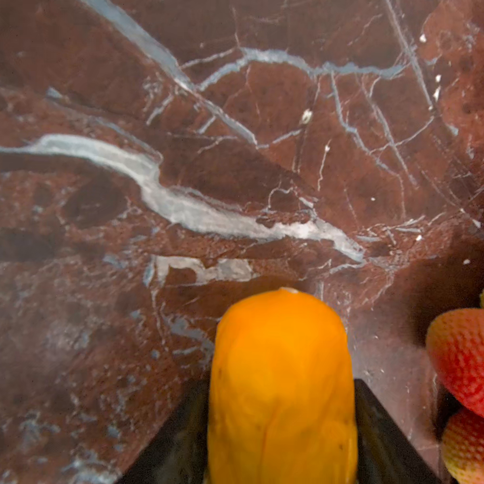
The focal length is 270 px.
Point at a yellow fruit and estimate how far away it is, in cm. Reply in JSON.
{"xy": [282, 407], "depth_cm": 7.0}
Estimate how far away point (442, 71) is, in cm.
11.3
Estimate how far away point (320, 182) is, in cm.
10.3
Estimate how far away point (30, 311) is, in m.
0.082
